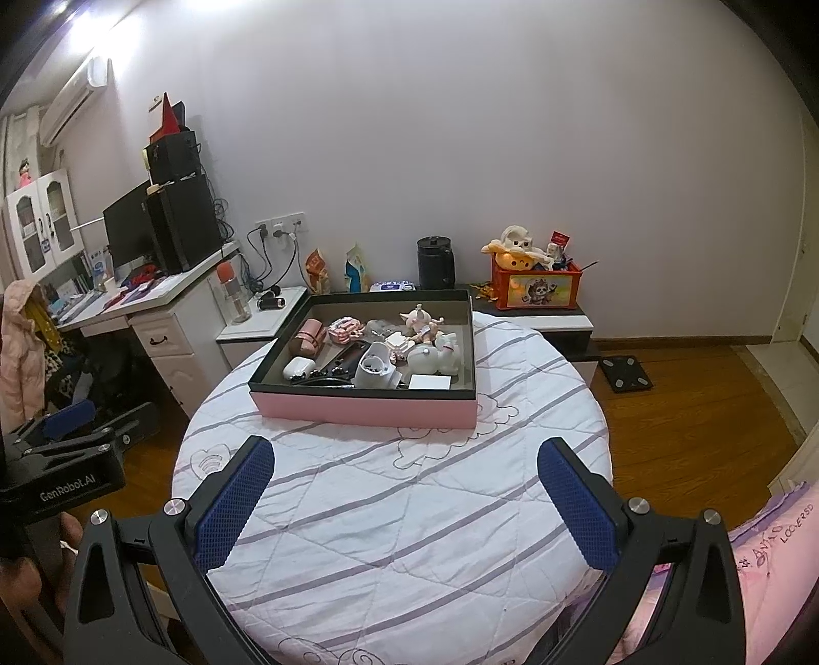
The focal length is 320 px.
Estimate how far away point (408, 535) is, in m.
0.253
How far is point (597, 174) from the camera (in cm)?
97.2
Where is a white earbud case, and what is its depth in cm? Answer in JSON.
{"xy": [299, 367], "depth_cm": 43.9}
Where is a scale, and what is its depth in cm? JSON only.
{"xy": [625, 373], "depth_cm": 129.3}
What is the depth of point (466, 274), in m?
1.316
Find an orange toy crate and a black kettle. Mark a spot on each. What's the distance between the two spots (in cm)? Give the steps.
Orange toy crate: pixel (535, 286), depth ≈ 106.9 cm
Black kettle: pixel (435, 263), depth ≈ 114.8 cm
Offset across the image ≈ 37.3 cm
Depth offset = 114.8 − 106.9 = 7.9 cm
Distance = √(offset across the image² + depth offset²) = √(37.3² + 7.9²) = 38.1 cm
